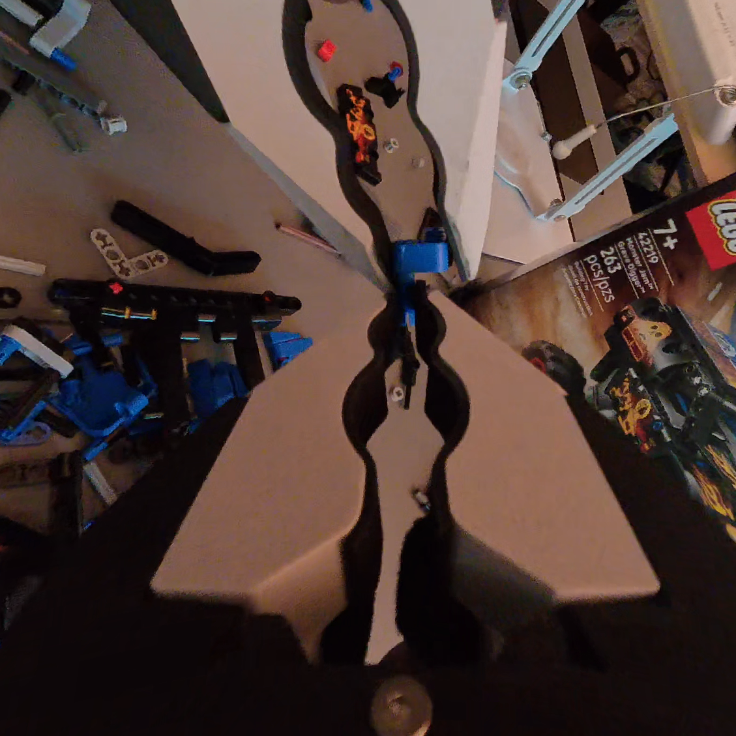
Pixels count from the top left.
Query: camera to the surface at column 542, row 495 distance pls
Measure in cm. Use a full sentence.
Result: The distance between the lens and the surface at column 542, row 495 is 8 cm.
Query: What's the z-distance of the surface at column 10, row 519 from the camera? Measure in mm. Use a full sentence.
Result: From the viewpoint of this photo, the surface at column 10, row 519 is 185 mm away.
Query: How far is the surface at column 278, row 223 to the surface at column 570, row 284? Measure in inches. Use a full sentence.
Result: The estimated distance from the surface at column 570, row 284 to the surface at column 278, row 223 is 6 in.
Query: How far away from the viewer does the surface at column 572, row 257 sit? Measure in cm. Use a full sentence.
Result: The surface at column 572, row 257 appears at a camera distance of 27 cm.
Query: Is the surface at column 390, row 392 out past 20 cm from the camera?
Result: yes
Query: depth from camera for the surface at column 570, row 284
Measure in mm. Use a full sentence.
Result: The z-distance from the camera to the surface at column 570, row 284 is 277 mm.
